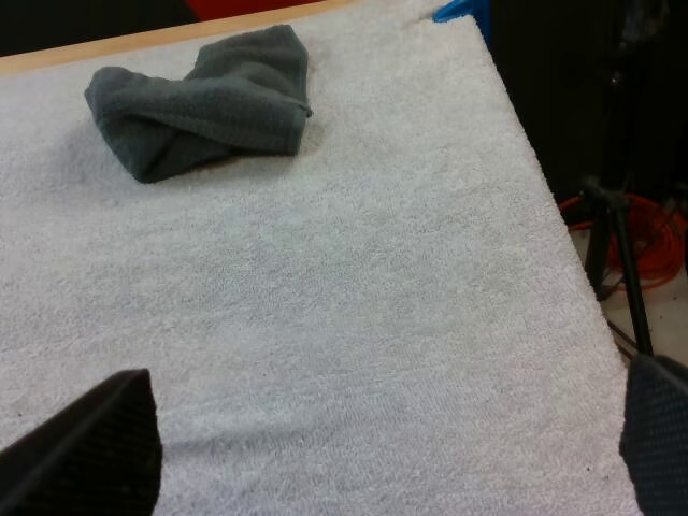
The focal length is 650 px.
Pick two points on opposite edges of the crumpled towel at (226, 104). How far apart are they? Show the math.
Real span ≈ 17.7 cm
Edge pixels: (101, 135), (306, 85)
Apparent span = sqrt((306 - 101)^2 + (135 - 85)^2) = 211 px
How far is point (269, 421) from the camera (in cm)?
36.3
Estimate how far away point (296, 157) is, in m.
0.52
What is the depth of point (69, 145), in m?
0.57
